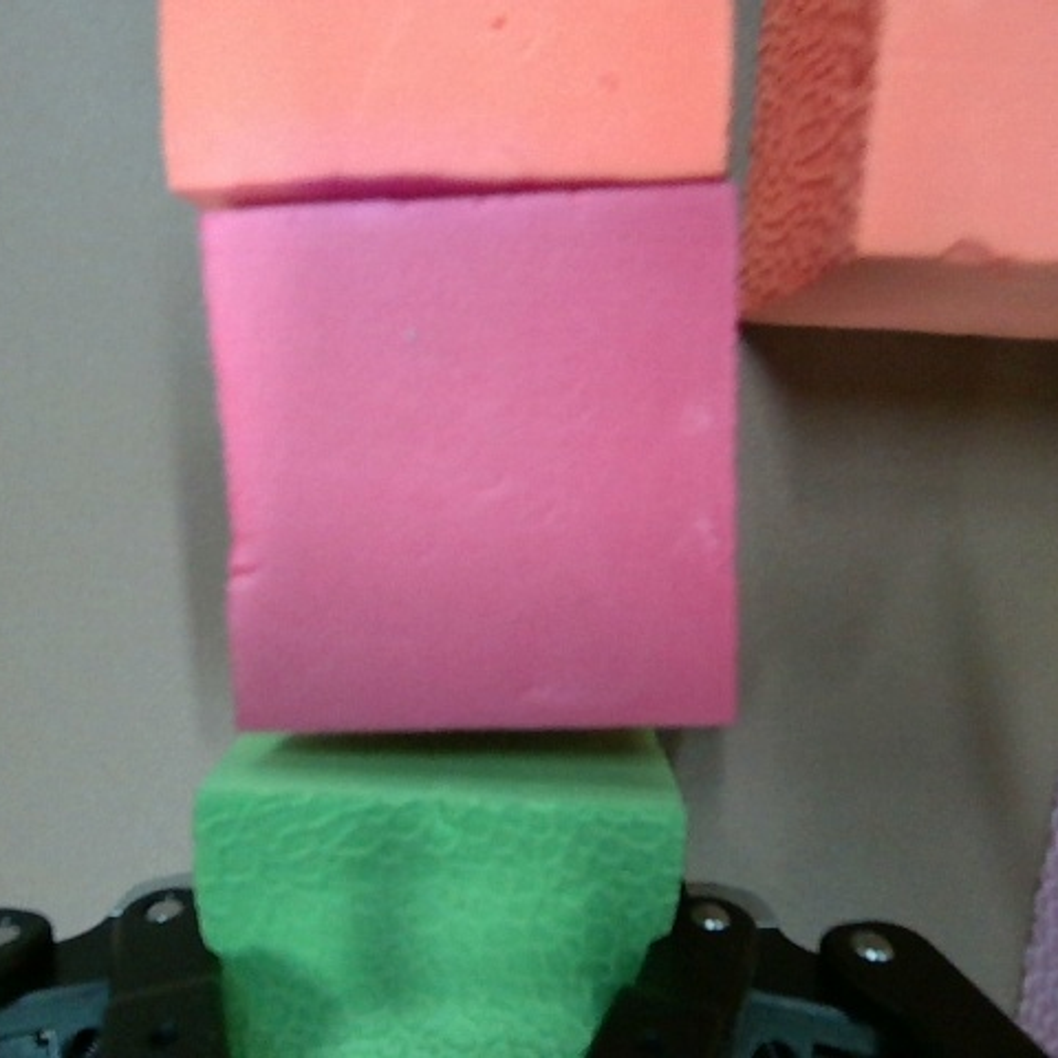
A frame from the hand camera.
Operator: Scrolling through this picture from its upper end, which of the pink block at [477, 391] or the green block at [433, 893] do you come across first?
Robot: the pink block
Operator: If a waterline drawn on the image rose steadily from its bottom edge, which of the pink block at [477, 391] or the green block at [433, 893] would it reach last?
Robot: the pink block
